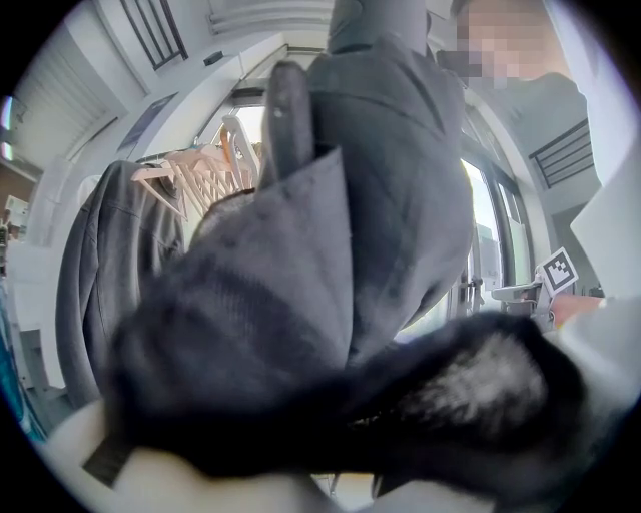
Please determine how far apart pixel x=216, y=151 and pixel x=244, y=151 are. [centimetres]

7.3 centimeters

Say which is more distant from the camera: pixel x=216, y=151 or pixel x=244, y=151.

pixel x=244, y=151

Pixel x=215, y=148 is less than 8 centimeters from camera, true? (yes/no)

no

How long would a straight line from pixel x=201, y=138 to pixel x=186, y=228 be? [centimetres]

61.3 centimeters

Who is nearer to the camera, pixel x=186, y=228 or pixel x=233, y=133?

pixel x=233, y=133

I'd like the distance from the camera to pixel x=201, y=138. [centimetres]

66.0 centimeters

